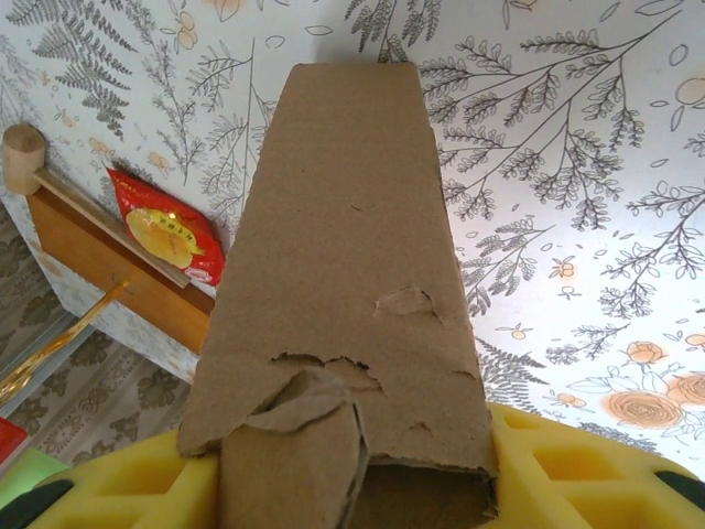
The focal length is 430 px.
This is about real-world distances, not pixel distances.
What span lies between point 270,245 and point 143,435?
73.2 centimetres

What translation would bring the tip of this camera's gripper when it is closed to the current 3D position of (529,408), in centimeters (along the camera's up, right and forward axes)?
(-7.1, 12.8, 22.4)

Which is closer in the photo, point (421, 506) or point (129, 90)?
point (421, 506)

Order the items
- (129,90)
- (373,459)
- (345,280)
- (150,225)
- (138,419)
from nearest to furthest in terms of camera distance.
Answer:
(373,459), (345,280), (129,90), (150,225), (138,419)

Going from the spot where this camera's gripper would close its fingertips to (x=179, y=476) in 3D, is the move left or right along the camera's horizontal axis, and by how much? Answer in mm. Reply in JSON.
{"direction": "left", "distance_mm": 28}

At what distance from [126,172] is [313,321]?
1.007 feet

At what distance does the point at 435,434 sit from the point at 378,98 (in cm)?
11.3

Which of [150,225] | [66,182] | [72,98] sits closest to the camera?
[72,98]

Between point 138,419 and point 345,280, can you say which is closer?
point 345,280

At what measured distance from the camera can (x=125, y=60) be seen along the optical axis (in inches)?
9.61

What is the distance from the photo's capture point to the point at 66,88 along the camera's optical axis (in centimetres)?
28.5

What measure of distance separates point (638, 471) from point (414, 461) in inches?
1.30

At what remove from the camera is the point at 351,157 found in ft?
0.392

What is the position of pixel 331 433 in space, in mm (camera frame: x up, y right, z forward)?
(-26, -4, 66)

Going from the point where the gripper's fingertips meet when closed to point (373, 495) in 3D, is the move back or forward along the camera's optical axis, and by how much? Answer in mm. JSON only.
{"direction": "back", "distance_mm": 22}

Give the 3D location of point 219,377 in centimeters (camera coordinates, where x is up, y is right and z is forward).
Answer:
(-2.0, -2.4, 7.5)

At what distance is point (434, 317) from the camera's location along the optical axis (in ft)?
0.273

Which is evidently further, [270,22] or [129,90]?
[129,90]

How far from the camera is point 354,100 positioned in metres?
0.143

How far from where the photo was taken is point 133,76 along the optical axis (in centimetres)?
25.0

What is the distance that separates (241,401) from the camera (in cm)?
7.2

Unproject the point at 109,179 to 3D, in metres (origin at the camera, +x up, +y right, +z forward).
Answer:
(0.069, -0.198, 0.344)

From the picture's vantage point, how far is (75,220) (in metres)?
0.389

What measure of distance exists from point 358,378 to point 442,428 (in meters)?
0.016

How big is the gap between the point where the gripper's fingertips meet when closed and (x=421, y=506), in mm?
24

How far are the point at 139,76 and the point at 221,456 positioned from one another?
0.250 metres

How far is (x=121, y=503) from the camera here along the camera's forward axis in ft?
0.192
